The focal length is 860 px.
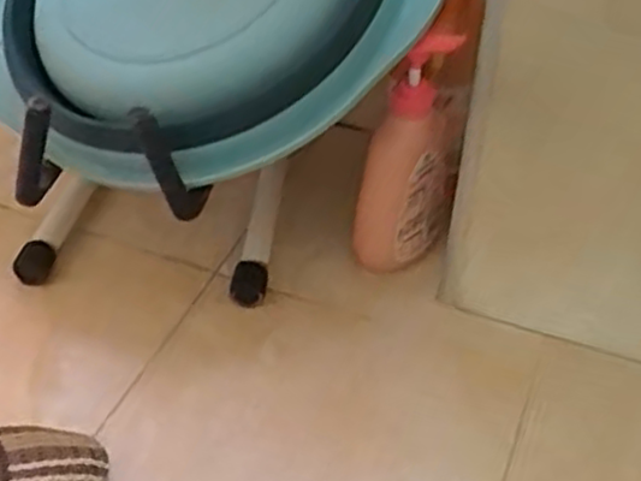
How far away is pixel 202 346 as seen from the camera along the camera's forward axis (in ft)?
2.394

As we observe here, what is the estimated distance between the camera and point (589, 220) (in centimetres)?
70.3

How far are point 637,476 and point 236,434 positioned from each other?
0.993ft

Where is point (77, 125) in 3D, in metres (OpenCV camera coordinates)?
(-0.188, -0.089, 0.668)

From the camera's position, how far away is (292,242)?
83.9 centimetres

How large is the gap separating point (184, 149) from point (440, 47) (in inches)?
8.43

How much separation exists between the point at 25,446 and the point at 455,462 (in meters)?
0.308

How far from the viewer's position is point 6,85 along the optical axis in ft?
2.457

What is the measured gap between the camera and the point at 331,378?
2.285 feet

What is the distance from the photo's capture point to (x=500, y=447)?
0.639 m

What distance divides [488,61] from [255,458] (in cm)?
34.2

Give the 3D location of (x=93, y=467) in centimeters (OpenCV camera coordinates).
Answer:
(-16.2, 16.1, 61.3)

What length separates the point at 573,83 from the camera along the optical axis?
2.063 ft

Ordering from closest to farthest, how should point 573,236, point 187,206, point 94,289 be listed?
1. point 187,206
2. point 573,236
3. point 94,289

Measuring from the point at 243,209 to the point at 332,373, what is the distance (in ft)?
0.726

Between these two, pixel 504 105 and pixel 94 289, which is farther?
pixel 94 289

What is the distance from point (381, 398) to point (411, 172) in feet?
0.632

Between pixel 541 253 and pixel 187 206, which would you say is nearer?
pixel 187 206

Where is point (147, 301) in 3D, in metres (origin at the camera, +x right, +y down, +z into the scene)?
(-0.156, 0.055, 0.779)

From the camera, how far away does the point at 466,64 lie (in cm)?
78.2

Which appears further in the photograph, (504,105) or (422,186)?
(422,186)

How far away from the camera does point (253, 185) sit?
857 mm

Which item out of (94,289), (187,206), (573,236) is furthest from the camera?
(94,289)
